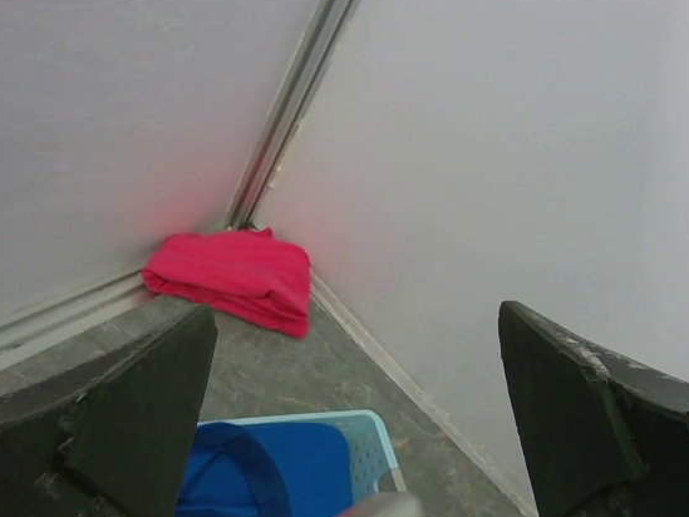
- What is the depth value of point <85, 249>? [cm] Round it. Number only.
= 58
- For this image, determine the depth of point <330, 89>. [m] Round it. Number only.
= 0.63
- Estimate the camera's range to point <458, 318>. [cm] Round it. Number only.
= 61
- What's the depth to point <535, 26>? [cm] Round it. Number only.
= 46
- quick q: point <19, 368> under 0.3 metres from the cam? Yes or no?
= no
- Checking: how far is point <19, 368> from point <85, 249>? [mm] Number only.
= 150
